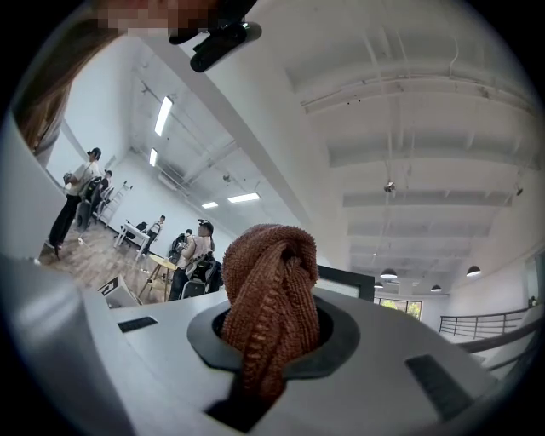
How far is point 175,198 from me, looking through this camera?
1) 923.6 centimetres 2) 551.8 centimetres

2

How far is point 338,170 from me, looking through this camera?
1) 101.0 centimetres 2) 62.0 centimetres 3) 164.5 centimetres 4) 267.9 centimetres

4

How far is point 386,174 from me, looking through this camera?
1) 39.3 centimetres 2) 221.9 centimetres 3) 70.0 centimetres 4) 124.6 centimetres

2

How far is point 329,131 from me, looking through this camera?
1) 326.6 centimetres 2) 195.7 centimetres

2

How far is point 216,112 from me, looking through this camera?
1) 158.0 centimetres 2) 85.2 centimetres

2

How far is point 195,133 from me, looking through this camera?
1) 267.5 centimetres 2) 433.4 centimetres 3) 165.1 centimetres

1

